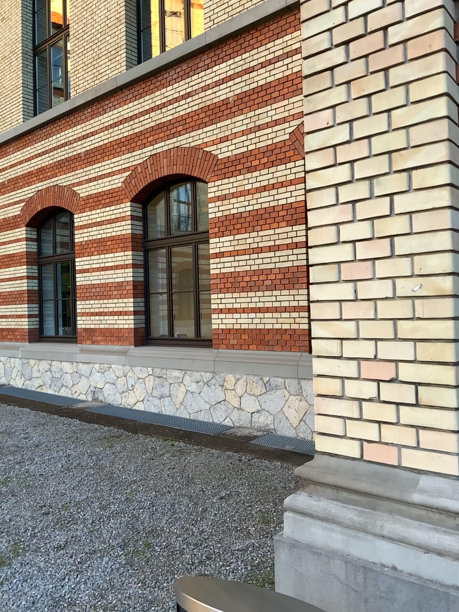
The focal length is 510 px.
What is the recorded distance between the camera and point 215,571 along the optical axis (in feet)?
10.0

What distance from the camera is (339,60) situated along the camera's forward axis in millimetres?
1807

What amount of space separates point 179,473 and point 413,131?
12.9 ft

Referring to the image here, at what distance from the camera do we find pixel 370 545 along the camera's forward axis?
164 cm

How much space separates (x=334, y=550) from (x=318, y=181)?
50.8 inches

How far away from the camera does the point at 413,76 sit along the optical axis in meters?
1.63

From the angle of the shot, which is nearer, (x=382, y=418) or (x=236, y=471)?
(x=382, y=418)

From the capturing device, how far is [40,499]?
13.9 ft

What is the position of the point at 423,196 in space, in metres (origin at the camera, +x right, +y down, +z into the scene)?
(0.62, -0.33, 1.63)

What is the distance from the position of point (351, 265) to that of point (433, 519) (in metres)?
0.85

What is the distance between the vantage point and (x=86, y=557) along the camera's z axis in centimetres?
333

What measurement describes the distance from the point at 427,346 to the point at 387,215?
1.49 feet

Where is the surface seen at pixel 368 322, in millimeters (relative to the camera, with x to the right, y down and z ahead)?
(484, 81, 1760)

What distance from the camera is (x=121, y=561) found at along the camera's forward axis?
10.7ft

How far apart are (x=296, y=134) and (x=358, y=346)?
116 centimetres

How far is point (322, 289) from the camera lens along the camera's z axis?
1.87 m

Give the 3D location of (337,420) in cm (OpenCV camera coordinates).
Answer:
(39, 44, 184)

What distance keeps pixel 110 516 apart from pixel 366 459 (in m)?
2.79

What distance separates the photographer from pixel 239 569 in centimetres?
310
